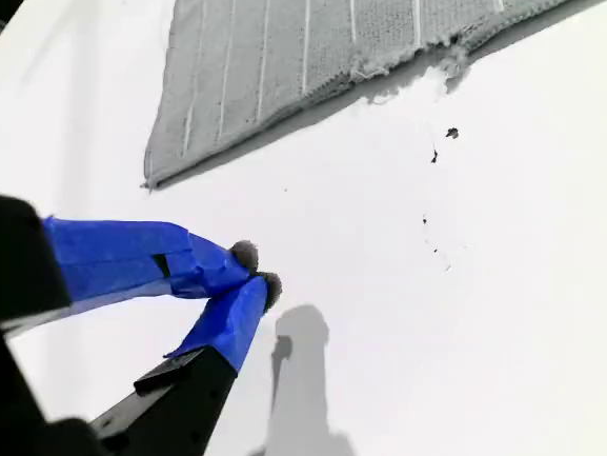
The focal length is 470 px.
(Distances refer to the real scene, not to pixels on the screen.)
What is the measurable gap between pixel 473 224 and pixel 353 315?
4.2 cm

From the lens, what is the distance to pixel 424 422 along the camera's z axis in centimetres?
11.6

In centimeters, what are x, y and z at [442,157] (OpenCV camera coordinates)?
(3.9, -2.0, 13.5)

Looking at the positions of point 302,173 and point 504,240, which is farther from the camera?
point 302,173

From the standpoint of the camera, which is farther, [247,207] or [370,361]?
[247,207]

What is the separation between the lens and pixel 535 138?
12.0cm

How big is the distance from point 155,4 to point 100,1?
10.8 cm

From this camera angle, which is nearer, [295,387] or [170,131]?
[295,387]

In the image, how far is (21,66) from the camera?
0.50 meters

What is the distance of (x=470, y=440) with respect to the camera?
10.8cm

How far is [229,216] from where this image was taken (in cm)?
19.0

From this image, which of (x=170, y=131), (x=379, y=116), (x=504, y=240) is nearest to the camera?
(x=504, y=240)

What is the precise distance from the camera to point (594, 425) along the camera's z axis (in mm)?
95

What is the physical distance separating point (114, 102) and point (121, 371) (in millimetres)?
184

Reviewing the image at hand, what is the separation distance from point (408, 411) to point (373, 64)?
0.10m

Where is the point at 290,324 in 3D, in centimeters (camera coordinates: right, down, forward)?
(-0.4, 3.1, 15.1)

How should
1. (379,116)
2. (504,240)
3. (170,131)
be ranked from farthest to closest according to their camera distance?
(170,131)
(379,116)
(504,240)

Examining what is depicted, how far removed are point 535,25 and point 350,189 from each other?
0.221 ft

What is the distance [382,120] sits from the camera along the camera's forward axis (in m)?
0.15

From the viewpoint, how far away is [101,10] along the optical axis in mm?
379

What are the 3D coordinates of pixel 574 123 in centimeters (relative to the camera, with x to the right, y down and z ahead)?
(6.5, -2.5, 11.5)

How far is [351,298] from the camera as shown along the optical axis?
0.14m
